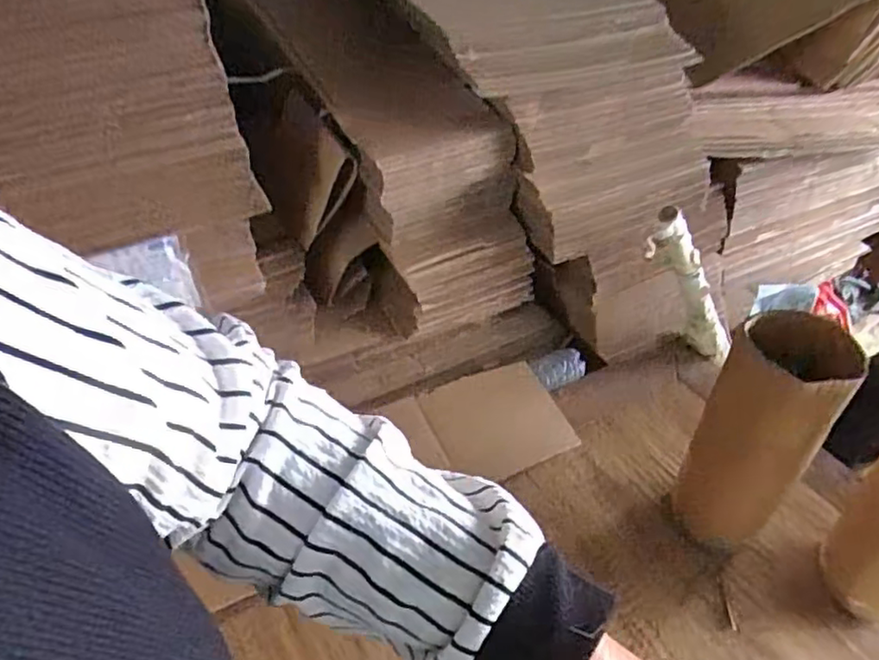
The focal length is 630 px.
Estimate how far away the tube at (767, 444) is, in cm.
75.2
